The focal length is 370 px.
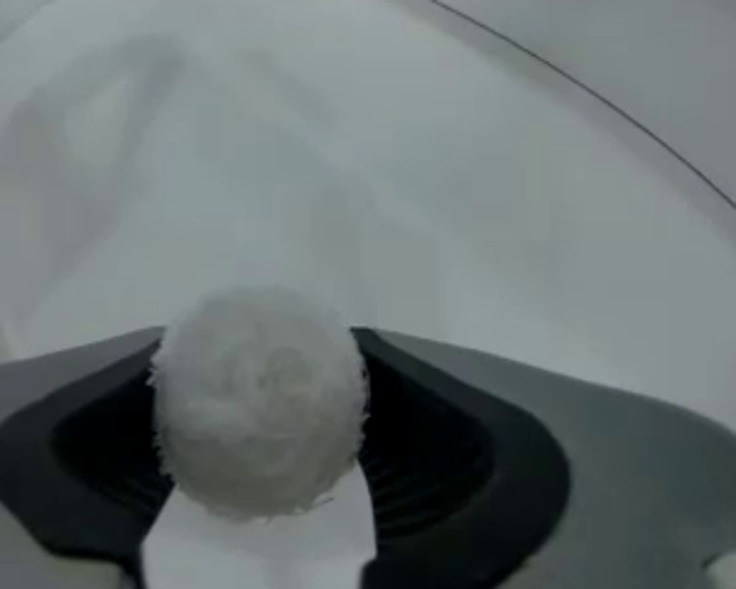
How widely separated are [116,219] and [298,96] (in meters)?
0.097

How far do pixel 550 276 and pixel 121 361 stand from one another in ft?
0.438

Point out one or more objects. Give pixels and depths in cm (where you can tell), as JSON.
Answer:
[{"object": "small white fluffy ball", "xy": [256, 401]}, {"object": "bare drawer floor", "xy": [349, 101], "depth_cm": 14.2}]

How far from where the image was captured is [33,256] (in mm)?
127

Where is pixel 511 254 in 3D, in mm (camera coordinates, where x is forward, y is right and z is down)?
(135, 51, -12)

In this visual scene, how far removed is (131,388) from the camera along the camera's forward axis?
6.9 centimetres

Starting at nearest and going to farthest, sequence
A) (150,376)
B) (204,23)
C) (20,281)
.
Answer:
(150,376) → (20,281) → (204,23)

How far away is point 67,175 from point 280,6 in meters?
0.145

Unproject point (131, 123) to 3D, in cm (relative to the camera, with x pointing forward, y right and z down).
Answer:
(13.8, -11.2, -7.5)

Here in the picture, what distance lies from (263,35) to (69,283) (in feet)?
0.495

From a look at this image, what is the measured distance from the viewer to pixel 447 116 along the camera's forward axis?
0.464 ft

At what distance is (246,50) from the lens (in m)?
0.145

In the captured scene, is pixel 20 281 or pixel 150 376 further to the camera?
pixel 20 281

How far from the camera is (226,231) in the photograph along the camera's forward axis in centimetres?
13.3

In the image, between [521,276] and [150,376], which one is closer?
[150,376]

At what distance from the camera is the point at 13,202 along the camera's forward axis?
0.426 ft

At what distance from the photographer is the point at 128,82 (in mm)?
140

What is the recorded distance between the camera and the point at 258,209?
135 millimetres
